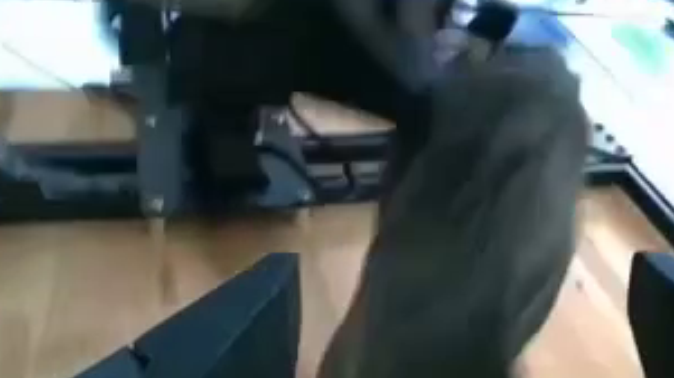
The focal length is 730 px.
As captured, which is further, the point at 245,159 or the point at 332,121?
the point at 332,121

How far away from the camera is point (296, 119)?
25.22 inches

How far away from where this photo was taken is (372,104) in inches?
9.57

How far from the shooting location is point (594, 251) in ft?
1.924

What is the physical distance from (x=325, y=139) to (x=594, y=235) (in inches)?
9.58

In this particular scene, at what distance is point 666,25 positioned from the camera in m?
3.495

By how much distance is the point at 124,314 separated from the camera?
0.476 metres

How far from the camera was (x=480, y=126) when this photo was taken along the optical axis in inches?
8.02

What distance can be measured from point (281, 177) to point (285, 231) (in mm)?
46

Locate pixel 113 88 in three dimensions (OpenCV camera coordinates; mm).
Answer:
(-199, -91, 670)

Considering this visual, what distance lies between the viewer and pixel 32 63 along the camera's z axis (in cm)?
69.4

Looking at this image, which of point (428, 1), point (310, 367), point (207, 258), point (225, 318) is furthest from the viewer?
point (207, 258)

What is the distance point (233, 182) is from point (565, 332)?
265mm

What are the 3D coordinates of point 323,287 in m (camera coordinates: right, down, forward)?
(-0.008, 0.068, 0.514)

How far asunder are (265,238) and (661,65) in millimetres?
3027

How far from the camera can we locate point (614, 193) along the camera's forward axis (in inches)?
25.97

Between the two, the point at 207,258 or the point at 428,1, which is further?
the point at 207,258

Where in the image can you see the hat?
[462, 256]
